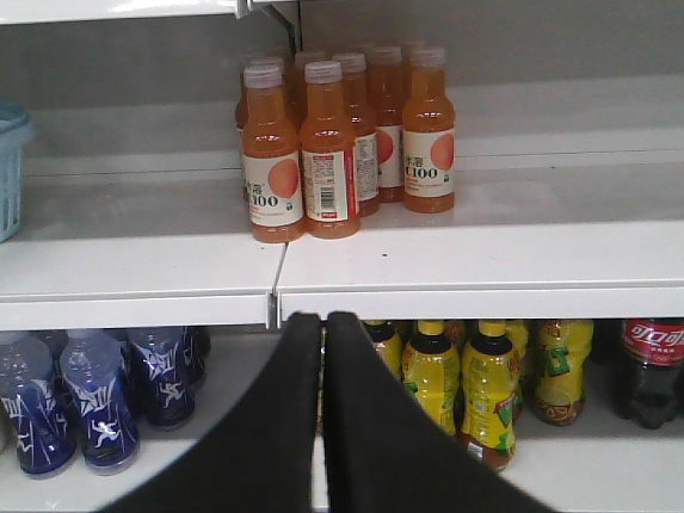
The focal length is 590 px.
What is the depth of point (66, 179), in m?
0.913
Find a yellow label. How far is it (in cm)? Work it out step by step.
Position in the image: (490, 376)
Opposite edges: (465, 395), (514, 398)
Span in pixels = sqrt((514 - 465)^2 + (398 - 395)^2) = 49 px
Physical span: about 5.4 cm
Distance from the camera = focal length * physical span / span in pixels = 590 * 5.4 / 49 = 65.0 cm
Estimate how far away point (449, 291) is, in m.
0.561
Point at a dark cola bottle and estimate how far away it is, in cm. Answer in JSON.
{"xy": [654, 348], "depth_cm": 71.6}
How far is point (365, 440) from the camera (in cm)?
7.3
